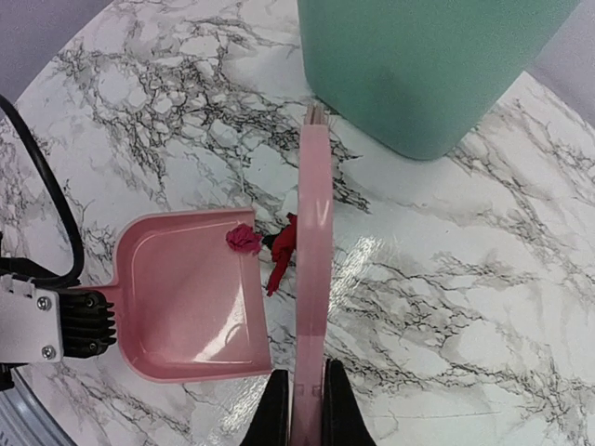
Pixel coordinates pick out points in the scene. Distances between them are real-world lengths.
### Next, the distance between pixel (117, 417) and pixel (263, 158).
29.9 centimeters

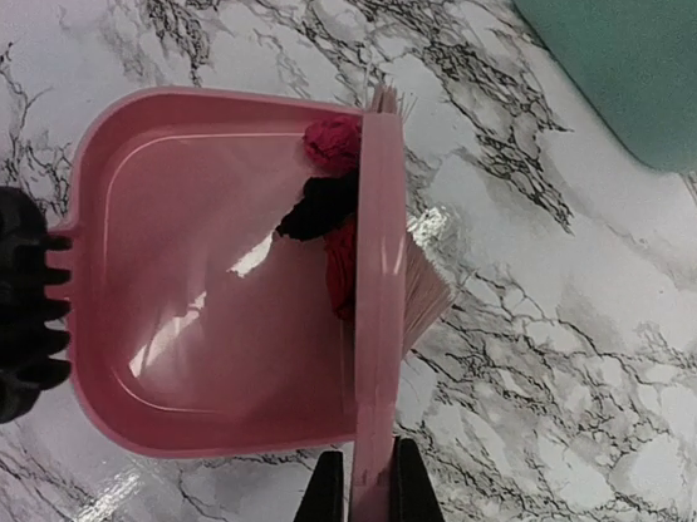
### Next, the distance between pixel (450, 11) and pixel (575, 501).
28.5 centimeters

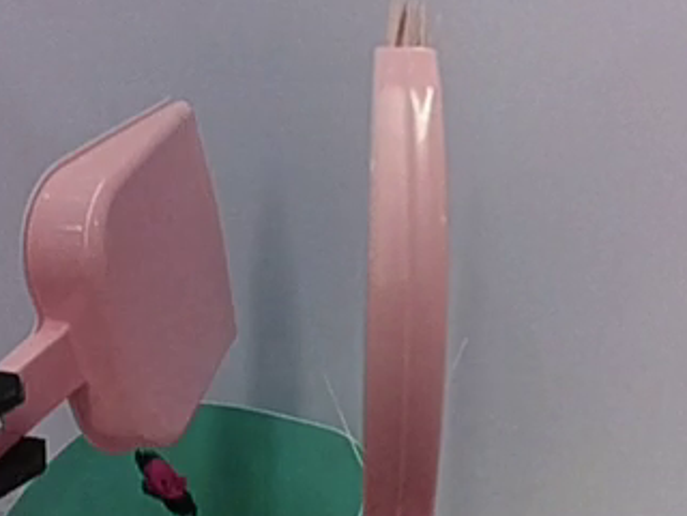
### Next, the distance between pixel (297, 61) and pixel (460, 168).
13.7 centimeters

